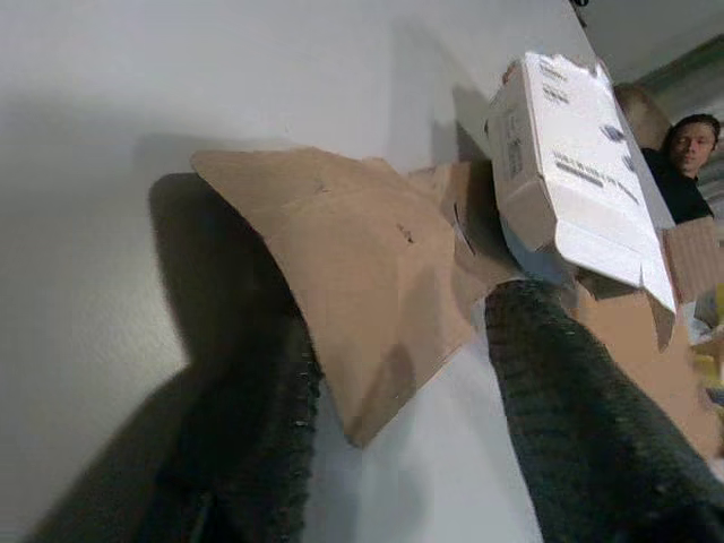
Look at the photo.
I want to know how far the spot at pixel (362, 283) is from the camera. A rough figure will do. 0.11 metres
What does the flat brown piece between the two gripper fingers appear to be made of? It appears to be made of cardboard.
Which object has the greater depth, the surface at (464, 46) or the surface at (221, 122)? the surface at (464, 46)
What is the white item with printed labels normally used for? It is a box, which is normally used for packaging and holding goods.
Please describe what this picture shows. Two dark, textured gripper fingers are positioned around a torn piece of brown cardboard on a pale surface, with an open white box and more cardboard to the right and a person in dark clothing in the background.
